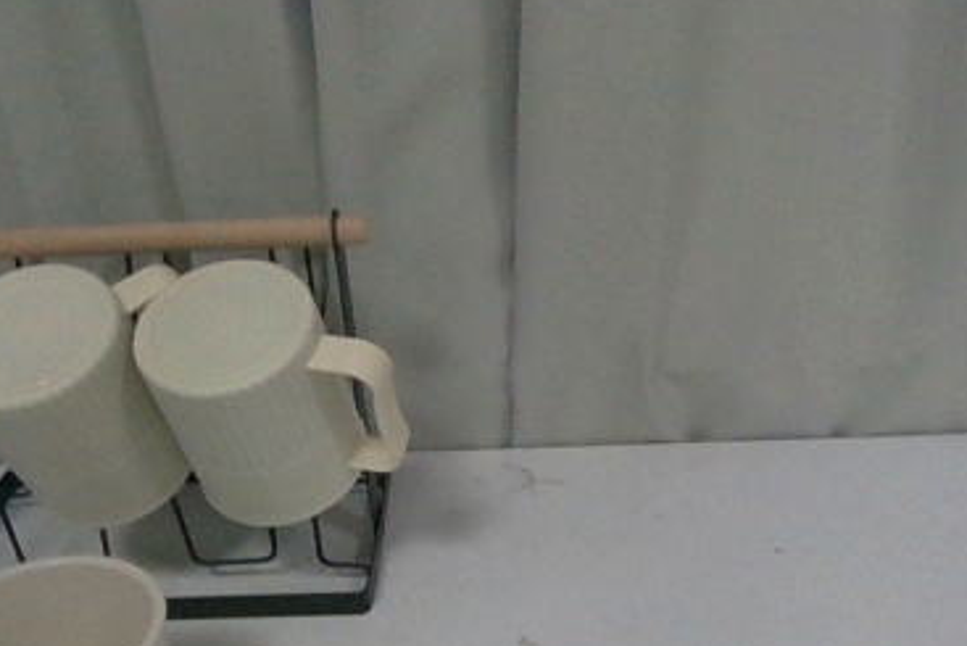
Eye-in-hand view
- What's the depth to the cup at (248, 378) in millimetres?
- 408 millimeters.
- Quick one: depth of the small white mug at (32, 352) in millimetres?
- 415 millimeters.
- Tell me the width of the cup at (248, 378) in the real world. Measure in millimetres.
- 83 millimeters.
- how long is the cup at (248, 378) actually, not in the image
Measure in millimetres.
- 116 millimeters.
